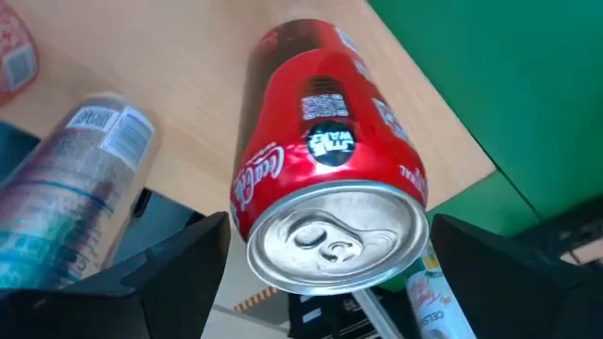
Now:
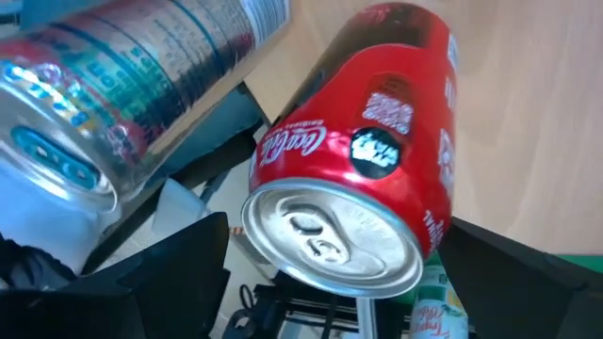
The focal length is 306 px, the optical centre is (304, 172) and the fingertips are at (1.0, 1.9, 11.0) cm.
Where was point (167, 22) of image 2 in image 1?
[39, 203]
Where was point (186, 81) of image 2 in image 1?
[76, 237]
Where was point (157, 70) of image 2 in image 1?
[45, 245]
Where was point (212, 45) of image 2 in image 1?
[88, 196]
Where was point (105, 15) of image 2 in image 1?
out of view
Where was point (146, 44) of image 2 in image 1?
[27, 231]
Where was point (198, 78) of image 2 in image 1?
[87, 228]
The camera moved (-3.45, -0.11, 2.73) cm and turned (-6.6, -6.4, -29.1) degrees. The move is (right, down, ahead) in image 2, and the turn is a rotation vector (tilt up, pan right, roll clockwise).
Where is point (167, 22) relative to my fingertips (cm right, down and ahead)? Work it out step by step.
Match in image 1: (39, 203)
Lens distortion: small
Corrected for the turn = (39, 203) rotated by (6.6, 6.4, 29.1) degrees = (114, 52)
Parallax in x = 114 - 167 = -53 px
Pixels from centre = 114 - 304 = -190 px
Depth = (focal length * move right - pixels from centre * move ahead) / parallax = (306 * (-3.45) - (-190) * 2.73) / (-53) = (-1055.7 - (-518.7)) / (-53) = -537 / (-53) = 10.1 cm
Right of the camera = (x - centre x) * depth / focal length = (167 - 304) * 10.1 / 306 = -4.5 cm
Down from the camera = (y - centre y) * depth / focal length = (22 - 172) * 10.1 / 306 = -5.0 cm
Offset = (right, down, depth) - fingertips = (-4.5, -5.0, 10.1) - (1.0, 1.9, 11.0) = (-5.5, -6.9, -0.9) cm
Between the fingers? no
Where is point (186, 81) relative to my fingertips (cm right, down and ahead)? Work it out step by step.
Match in image 1: (76, 237)
Lens distortion: small
Corrected for the turn = (76, 237) rotated by (6.6, 6.4, 29.1) degrees = (129, 97)
Parallax in x = 129 - 186 = -57 px
Pixels from centre = 129 - 304 = -175 px
Depth = (focal length * move right - pixels from centre * move ahead) / parallax = (306 * (-3.45) - (-175) * 2.73) / (-57) = (-1055.7 - (-477.75)) / (-57) = -577.95 / (-57) = 10.1 cm
Right of the camera = (x - centre x) * depth / focal length = (186 - 304) * 10.1 / 306 = -3.9 cm
Down from the camera = (y - centre y) * depth / focal length = (81 - 172) * 10.1 / 306 = -3.0 cm
Offset = (right, down, depth) - fingertips = (-3.9, -3.0, 10.1) - (1.0, 1.9, 11.0) = (-4.9, -4.9, -0.9) cm
Between the fingers? no
